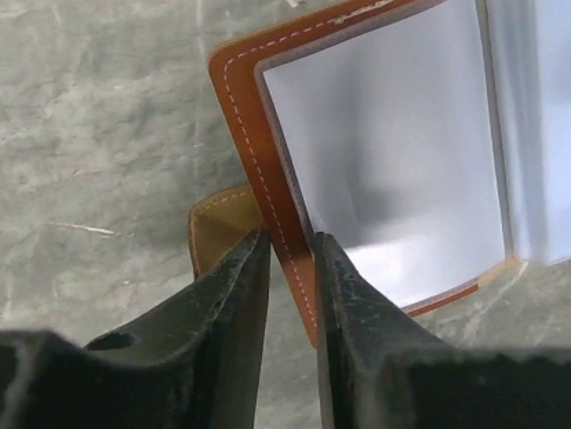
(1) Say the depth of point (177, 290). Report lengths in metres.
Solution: 0.165 metres.
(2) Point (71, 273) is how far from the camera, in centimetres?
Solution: 15.5 centimetres.
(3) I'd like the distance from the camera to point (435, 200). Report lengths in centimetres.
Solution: 15.3 centimetres.
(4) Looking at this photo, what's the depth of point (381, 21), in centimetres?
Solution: 12.9 centimetres.
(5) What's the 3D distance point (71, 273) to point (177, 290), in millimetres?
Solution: 30 millimetres.
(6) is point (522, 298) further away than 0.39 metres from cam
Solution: No.
